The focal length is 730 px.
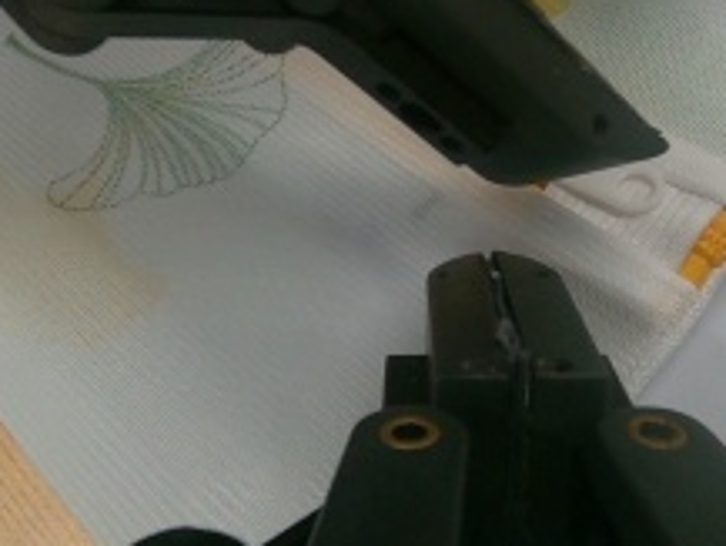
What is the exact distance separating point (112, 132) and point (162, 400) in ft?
0.188

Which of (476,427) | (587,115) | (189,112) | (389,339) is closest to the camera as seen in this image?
(476,427)

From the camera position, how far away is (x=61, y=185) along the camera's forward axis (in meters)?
0.148

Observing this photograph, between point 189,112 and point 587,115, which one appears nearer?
point 587,115

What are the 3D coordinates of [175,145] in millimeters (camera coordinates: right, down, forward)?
(-36, -24, 143)

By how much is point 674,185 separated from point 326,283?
0.190ft

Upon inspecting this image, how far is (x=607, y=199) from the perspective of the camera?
11.0cm

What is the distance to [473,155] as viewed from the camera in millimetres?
101

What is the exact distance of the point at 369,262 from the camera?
122 millimetres

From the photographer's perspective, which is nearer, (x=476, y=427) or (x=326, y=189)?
(x=476, y=427)

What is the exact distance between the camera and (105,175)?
14.6 centimetres

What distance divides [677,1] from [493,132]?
0.054m

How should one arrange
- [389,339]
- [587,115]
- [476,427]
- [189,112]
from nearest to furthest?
1. [476,427]
2. [587,115]
3. [389,339]
4. [189,112]

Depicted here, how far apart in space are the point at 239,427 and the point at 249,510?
0.52 inches

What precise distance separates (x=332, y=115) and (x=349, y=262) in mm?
30

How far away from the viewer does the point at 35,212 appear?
5.80 inches

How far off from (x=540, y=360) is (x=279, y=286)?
68 millimetres

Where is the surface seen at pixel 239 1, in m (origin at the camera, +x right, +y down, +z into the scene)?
(-0.013, -0.030, 0.081)

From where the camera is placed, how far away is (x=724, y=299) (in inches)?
4.09

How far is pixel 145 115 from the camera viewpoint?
14.8 centimetres

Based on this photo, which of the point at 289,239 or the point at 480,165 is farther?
the point at 289,239

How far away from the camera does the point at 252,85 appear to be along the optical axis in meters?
0.144

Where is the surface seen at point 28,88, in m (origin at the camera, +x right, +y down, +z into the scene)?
(-0.071, -0.039, 0.161)
